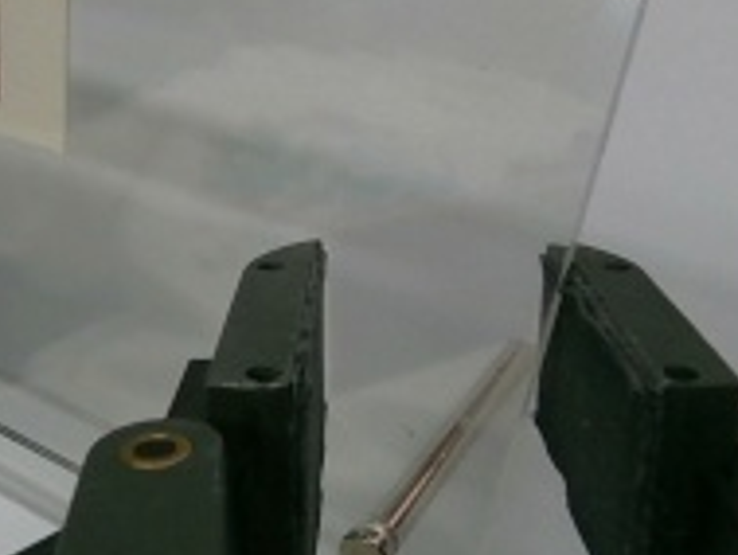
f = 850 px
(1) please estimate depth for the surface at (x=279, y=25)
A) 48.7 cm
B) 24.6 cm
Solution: B)
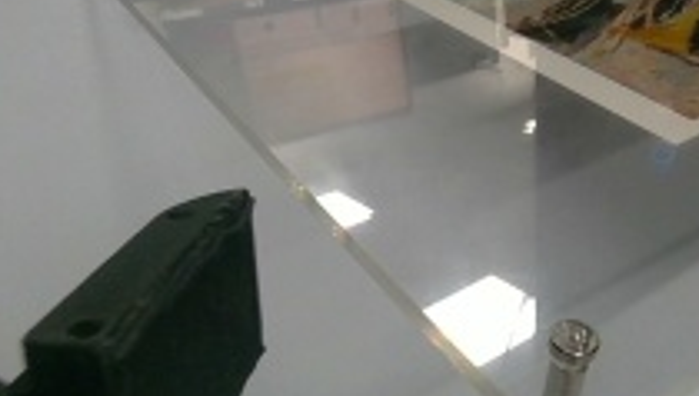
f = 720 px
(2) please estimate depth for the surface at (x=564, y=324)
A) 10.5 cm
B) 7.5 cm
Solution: A)
